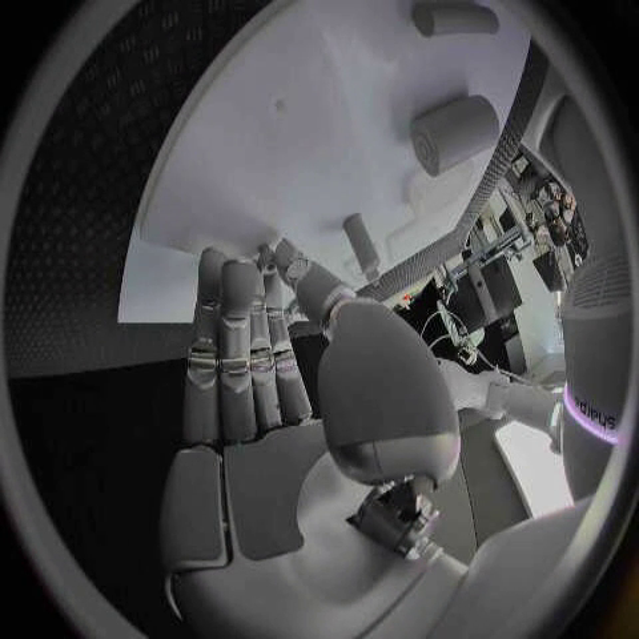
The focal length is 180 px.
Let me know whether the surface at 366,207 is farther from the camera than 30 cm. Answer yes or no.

No.

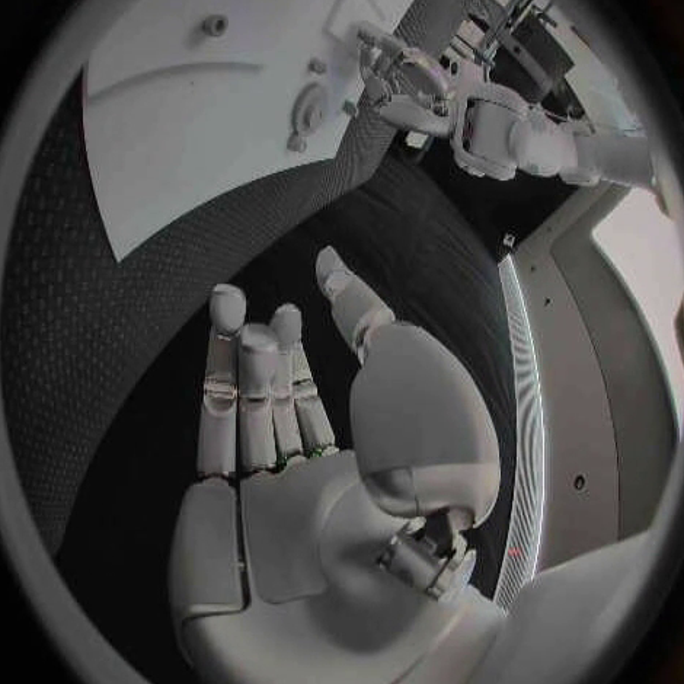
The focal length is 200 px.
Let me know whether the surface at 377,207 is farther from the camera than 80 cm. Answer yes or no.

Yes.

